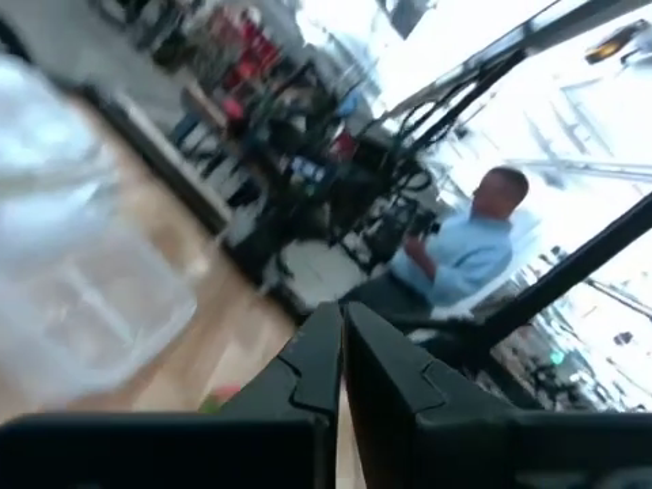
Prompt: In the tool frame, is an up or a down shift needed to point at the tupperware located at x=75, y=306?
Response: down

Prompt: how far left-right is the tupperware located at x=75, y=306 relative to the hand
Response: 7.9in left

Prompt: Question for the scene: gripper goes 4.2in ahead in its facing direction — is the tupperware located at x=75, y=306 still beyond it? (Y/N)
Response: Y

